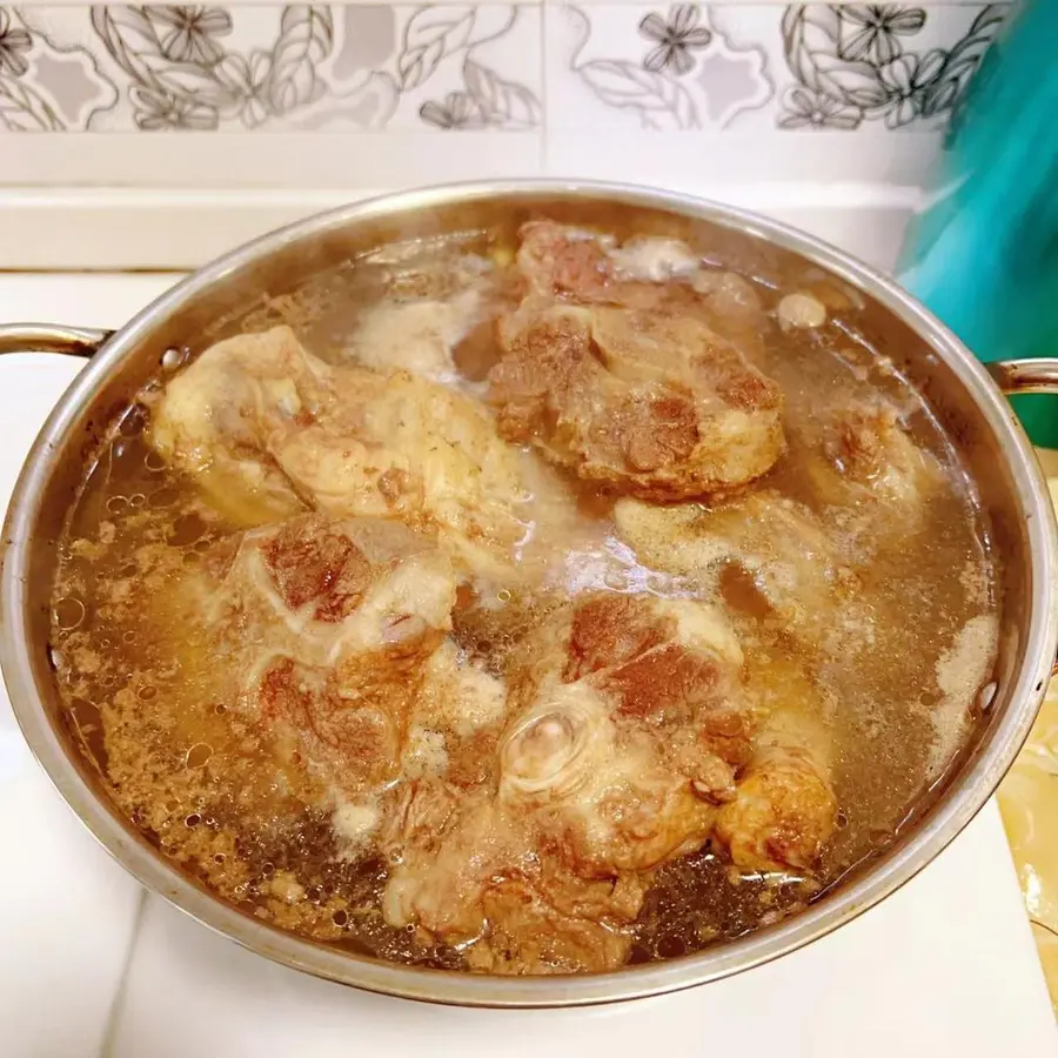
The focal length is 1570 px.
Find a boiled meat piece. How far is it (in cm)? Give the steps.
Position in the image: (341, 447)
Opposite edges: (165, 394), (528, 500)
Apparent size = sqrt((528 - 165)**2 + (500 - 394)**2) = 378 px
Real size ~ 11.9 cm
Depth = focal length * real size / apparent size = 1570 * 11.9 / 378 = 49.4 cm
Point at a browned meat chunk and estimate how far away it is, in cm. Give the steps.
Position in the image: (630, 383)
Opposite edges: (513, 313), (769, 468)
Apparent size = sqrt((769 - 513)**2 + (468 - 313)**2) = 299 px
Real size ~ 9.6 cm
Depth = focal length * real size / apparent size = 1570 * 9.6 / 299 = 50.4 cm
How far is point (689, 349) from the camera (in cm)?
50.5
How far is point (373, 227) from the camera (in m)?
0.548
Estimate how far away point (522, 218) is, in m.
0.553
